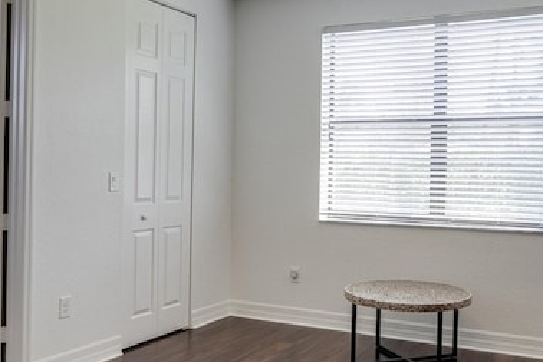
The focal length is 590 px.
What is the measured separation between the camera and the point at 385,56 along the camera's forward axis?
421 cm

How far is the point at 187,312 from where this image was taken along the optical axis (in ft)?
14.4

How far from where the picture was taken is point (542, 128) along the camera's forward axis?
12.0ft

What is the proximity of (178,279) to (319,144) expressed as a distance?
1.43m

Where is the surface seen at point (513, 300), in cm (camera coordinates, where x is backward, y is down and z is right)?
(-373, 78, 158)

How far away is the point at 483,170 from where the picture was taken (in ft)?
12.6

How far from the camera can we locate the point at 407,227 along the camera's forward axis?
4.09m

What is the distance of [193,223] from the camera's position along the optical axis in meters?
4.45

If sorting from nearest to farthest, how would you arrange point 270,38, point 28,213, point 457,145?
1. point 28,213
2. point 457,145
3. point 270,38

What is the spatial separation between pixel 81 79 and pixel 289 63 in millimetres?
1664

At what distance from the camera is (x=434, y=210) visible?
4020mm

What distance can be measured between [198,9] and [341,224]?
75.3 inches

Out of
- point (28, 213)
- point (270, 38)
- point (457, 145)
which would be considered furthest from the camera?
point (270, 38)

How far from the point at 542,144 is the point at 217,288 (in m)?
2.62

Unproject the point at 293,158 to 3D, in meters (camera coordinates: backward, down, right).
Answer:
(-4.55, -0.17, 0.18)

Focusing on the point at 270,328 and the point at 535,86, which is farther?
the point at 270,328

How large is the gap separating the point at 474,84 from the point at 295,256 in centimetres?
184

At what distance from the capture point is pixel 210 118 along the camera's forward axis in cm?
457

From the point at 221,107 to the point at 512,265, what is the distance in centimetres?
245

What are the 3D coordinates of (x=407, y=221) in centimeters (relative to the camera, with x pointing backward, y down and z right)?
(-412, 29, 96)

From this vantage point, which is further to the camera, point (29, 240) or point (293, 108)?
point (293, 108)

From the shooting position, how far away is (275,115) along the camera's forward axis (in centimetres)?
462

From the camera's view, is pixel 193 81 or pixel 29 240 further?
pixel 193 81
